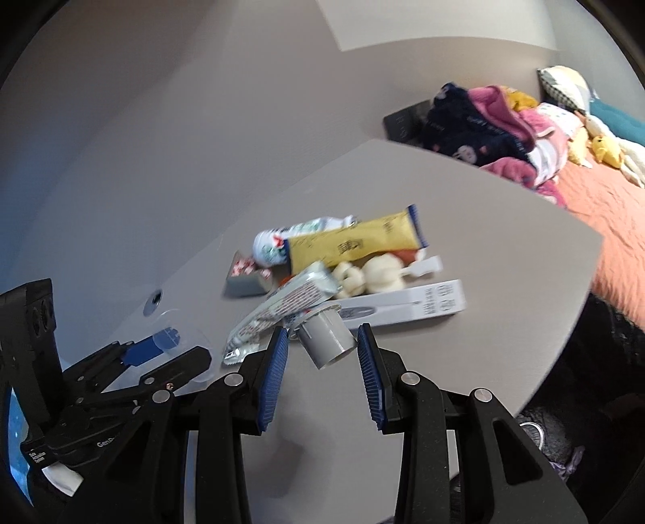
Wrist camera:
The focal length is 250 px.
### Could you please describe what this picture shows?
A black robotic gripper with blue-lined fingertips reaches towards a cluster of small items on a pale table, including a yellow packet, a white tube-like container and a long white box, with a bed and a pile of clothes in the background.

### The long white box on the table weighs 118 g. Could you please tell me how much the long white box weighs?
The long white box weighs 118 g.

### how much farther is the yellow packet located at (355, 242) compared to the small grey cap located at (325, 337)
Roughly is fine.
136mm

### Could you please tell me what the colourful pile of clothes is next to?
The pile of clothes is next to the bed with the orange-pink cover.

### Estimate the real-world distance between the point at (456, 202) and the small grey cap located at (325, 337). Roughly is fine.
276mm

